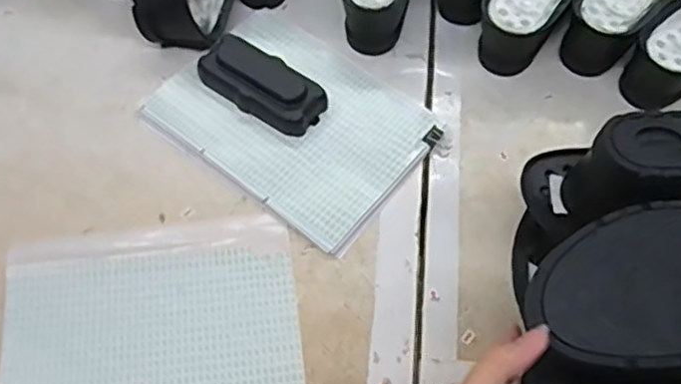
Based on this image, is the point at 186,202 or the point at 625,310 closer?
the point at 625,310

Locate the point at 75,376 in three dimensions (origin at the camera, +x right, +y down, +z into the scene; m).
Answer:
(-0.179, 0.126, 0.449)

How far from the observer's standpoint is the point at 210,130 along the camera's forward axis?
0.552 meters

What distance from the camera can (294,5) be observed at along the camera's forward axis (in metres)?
0.639

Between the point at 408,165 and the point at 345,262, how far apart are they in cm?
10.1

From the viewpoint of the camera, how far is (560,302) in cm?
34.7

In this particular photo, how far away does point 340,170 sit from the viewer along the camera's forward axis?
1.782 feet

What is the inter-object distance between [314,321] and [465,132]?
0.214 m

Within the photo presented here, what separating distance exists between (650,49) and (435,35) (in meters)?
0.184

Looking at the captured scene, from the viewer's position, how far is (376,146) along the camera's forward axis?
21.76 inches

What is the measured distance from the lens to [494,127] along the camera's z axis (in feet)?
1.894

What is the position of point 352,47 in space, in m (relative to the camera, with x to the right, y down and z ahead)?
(0.011, -0.129, 0.613)

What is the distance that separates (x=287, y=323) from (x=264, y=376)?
0.135 ft

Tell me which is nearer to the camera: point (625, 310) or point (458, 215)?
point (625, 310)

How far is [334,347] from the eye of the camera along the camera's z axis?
0.467 metres

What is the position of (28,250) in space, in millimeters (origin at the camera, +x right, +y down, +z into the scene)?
(-229, 45, 493)

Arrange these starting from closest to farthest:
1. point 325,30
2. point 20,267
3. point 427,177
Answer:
point 20,267
point 427,177
point 325,30

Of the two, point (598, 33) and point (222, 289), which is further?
point (598, 33)

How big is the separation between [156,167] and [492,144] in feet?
0.914

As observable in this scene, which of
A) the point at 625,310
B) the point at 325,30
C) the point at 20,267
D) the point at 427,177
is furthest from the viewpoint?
the point at 325,30

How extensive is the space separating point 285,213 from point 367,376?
0.469 feet

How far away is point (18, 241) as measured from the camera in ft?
1.636

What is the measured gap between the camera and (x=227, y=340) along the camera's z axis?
18.48 inches
